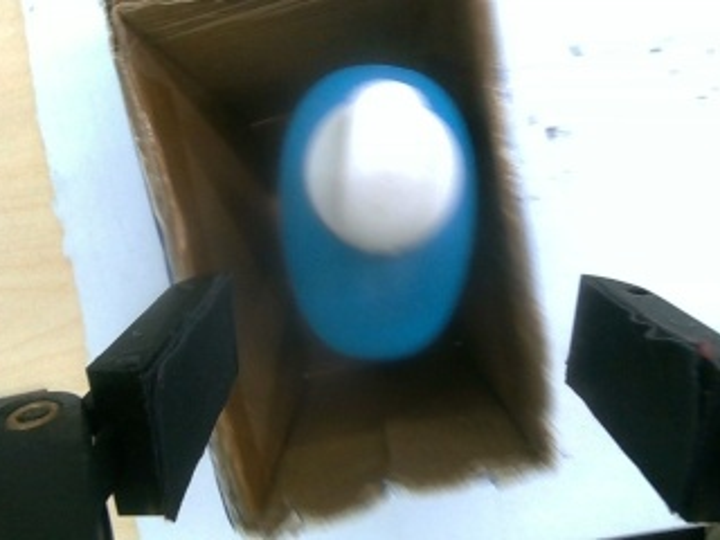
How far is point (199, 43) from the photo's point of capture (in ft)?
0.516

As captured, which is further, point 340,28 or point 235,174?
point 235,174

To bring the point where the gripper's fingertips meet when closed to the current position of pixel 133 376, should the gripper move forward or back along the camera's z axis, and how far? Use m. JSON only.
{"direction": "back", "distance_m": 0.051}

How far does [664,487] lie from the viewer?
75 millimetres

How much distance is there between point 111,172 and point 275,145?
106mm

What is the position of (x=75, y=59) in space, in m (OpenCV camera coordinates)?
(-0.175, -0.129, 0.296)

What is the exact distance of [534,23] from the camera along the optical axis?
28.8 cm

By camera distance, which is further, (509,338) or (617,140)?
(617,140)

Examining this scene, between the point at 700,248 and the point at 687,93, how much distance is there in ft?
0.305

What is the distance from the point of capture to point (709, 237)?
29.6 centimetres

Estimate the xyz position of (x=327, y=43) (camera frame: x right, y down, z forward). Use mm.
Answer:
(-13, -87, 187)

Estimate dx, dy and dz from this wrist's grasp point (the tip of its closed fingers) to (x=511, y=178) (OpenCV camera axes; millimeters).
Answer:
(33, -32, 20)

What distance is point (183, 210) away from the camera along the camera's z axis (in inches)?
5.61

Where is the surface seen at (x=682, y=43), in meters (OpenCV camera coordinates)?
(0.190, -0.133, 0.288)

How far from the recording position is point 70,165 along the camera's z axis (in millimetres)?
300

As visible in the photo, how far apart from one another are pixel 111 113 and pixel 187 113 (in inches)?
6.48

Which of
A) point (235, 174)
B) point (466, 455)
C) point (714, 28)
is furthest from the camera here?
point (714, 28)

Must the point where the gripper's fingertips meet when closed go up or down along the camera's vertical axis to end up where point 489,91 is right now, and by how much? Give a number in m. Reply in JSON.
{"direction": "up", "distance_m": 0.056}

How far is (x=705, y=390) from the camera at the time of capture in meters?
0.066

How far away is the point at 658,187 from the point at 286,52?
23.6 cm

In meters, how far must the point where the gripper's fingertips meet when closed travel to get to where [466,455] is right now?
0.071

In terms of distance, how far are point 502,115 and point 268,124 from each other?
0.603 feet

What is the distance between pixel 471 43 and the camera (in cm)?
13.6

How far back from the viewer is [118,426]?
0.212 ft

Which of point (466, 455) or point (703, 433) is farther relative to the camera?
point (466, 455)

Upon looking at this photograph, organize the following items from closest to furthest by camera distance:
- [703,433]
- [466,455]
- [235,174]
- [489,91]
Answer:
1. [703,433]
2. [489,91]
3. [466,455]
4. [235,174]
